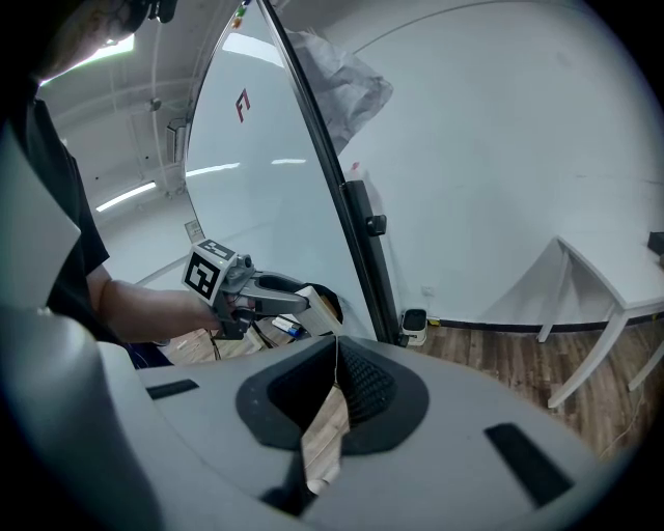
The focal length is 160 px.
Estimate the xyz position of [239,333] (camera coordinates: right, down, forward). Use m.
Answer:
(-0.160, 0.121, 0.226)

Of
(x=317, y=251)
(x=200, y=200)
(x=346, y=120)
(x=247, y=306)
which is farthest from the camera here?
(x=200, y=200)

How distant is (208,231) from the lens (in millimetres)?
787

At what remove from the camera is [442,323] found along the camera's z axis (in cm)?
108.8

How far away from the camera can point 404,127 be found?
697 millimetres

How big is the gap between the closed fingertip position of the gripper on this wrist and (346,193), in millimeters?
146

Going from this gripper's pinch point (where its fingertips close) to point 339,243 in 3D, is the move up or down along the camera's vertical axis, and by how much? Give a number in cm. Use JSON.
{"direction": "up", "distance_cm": 8.0}

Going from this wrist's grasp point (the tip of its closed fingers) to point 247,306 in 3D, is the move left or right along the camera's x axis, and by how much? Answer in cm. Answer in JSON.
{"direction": "left", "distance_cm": 12.1}

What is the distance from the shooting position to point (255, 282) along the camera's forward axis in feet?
0.773

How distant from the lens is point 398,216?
972 millimetres

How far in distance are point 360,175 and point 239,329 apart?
1.092 metres

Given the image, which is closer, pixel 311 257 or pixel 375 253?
pixel 375 253

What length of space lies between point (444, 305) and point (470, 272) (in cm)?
33.8

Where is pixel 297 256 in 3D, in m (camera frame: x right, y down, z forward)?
(-0.076, -0.010, 0.310)

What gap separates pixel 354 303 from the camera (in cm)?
27.0

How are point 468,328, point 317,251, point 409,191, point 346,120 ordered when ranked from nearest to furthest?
point 346,120 → point 317,251 → point 409,191 → point 468,328

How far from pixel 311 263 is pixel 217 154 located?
439mm

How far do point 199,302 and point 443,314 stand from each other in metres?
1.433

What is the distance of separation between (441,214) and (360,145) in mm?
677

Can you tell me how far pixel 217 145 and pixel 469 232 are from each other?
1.224 m

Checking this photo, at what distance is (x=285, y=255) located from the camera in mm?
335

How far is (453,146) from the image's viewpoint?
0.604 meters

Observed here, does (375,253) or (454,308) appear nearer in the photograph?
(375,253)

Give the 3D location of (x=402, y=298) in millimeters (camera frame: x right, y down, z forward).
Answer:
(562, 304, 1229)

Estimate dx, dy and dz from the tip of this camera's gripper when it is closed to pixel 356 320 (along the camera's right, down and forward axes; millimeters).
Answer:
(49, 62, 183)

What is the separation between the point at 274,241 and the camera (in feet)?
1.107

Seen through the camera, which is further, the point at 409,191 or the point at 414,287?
the point at 414,287
